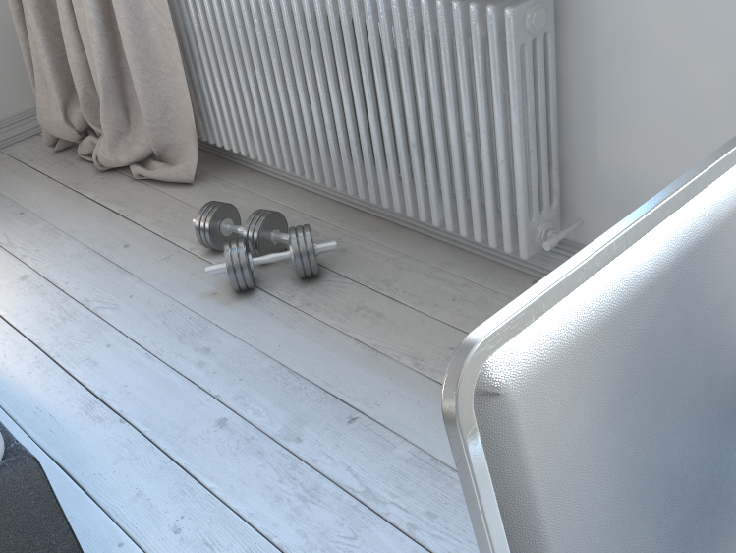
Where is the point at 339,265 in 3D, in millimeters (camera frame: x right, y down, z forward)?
(-71, -28, 2187)

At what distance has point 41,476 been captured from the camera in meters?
1.26

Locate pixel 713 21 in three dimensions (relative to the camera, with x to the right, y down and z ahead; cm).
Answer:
(58, -43, 147)

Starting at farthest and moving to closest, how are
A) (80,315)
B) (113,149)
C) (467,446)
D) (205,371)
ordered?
(113,149) > (80,315) > (205,371) > (467,446)

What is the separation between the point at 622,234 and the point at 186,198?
2173mm

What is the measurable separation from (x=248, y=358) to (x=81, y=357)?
0.41m

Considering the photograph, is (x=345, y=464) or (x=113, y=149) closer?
(x=345, y=464)

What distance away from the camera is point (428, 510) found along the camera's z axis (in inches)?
57.8

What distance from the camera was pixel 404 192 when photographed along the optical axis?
82.1 inches

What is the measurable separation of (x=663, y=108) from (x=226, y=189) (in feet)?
4.69

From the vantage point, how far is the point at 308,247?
2.08 metres

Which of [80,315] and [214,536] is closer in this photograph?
[214,536]

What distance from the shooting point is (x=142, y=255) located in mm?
2386

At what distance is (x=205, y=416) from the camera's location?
176 cm

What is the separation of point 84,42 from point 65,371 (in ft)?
3.80

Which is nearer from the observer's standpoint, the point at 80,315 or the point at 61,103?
the point at 80,315

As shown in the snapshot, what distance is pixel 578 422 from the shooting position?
59cm

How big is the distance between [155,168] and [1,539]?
168 centimetres

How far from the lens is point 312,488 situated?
61.0 inches

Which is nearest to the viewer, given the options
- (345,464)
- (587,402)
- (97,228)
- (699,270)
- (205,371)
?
(587,402)

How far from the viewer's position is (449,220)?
79.1 inches

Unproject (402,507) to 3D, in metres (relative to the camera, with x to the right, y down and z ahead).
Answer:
(0.06, 0.39, 1.48)

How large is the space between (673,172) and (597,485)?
119cm
